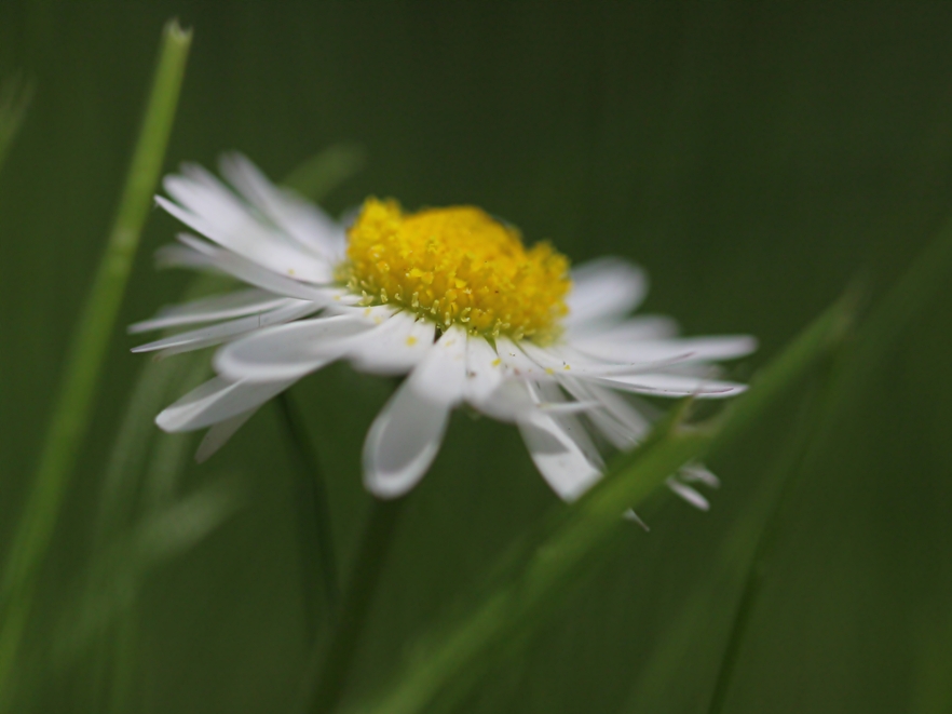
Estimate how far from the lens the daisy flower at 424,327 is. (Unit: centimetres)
4.0 centimetres or so.
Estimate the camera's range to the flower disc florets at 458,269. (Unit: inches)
Somewhere near 1.6 inches.
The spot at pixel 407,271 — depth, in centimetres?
About 4.1 centimetres.
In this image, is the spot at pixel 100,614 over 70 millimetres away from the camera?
no
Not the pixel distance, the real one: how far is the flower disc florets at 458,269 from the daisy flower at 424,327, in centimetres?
Approximately 0.3 centimetres.
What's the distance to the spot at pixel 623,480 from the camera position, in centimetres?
Roughly 2.9 centimetres.
